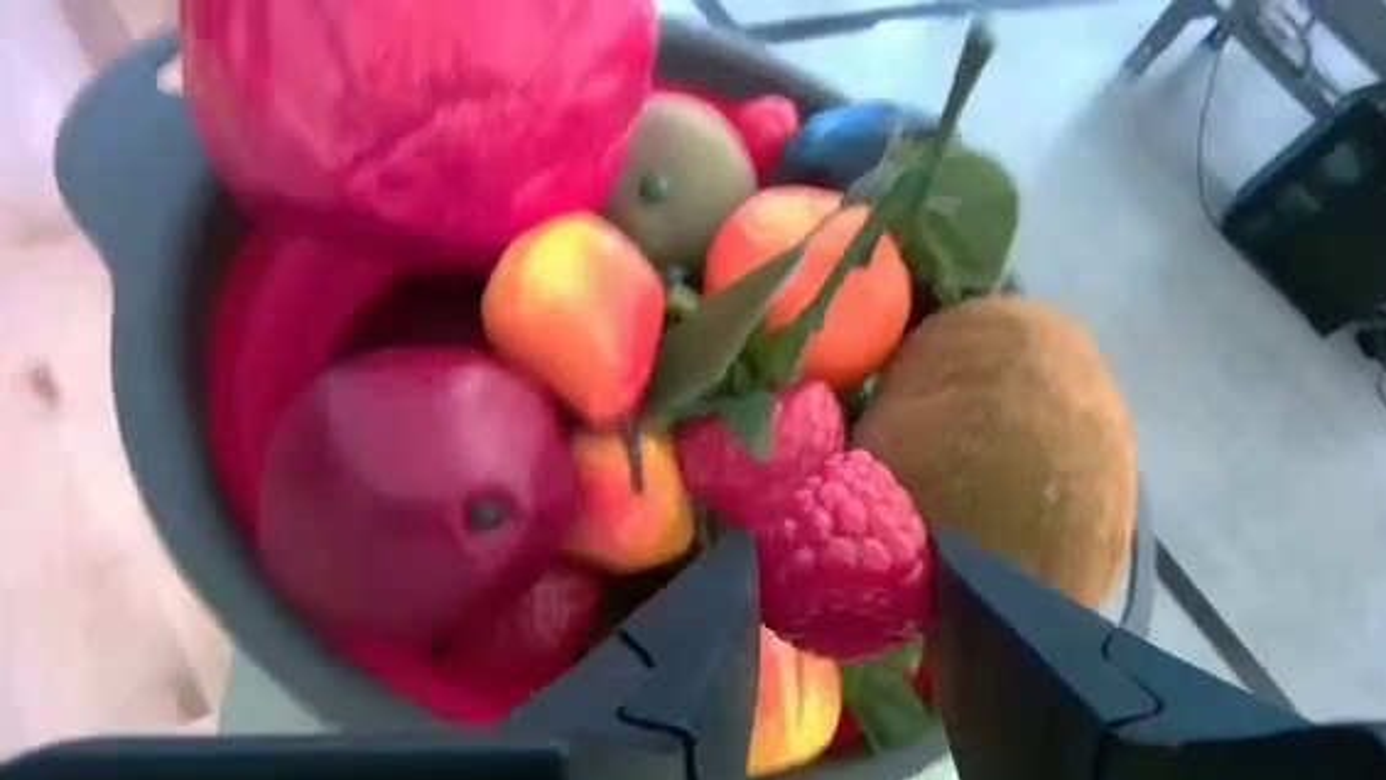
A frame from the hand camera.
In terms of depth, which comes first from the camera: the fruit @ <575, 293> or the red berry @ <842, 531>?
That's the red berry.
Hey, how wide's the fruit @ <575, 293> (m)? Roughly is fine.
Just about 0.03 meters.
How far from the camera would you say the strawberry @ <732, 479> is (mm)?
Around 140 millimeters.
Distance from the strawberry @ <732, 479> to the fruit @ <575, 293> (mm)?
Approximately 41 millimeters.
